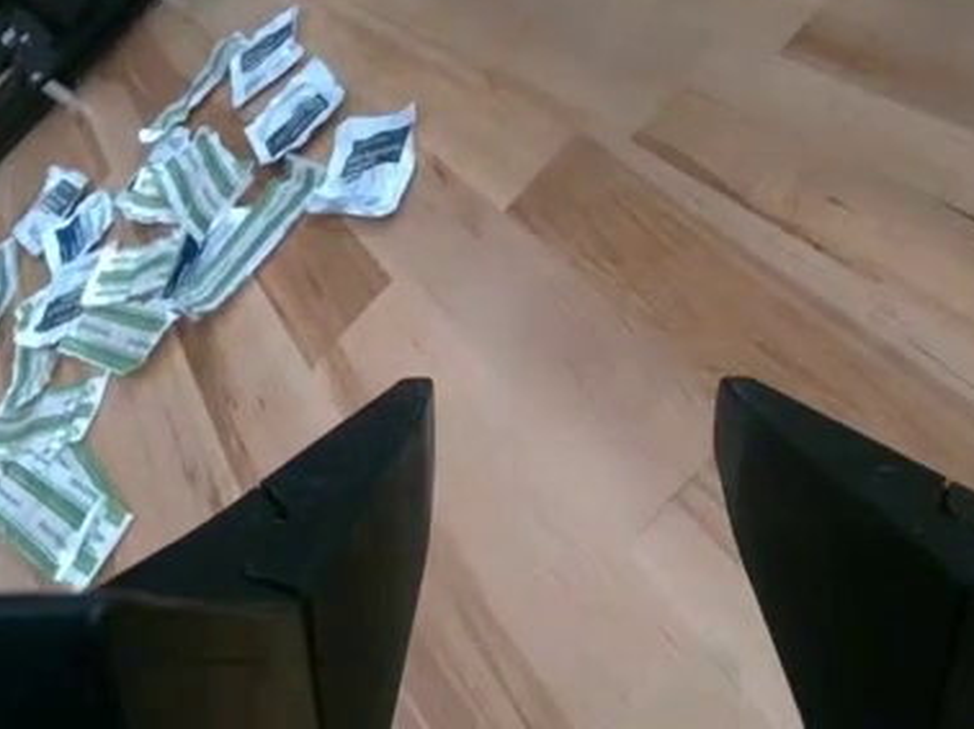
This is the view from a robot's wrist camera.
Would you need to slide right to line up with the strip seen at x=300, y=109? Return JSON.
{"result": false}
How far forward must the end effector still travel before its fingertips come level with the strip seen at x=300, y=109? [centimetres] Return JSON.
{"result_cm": 30.3}
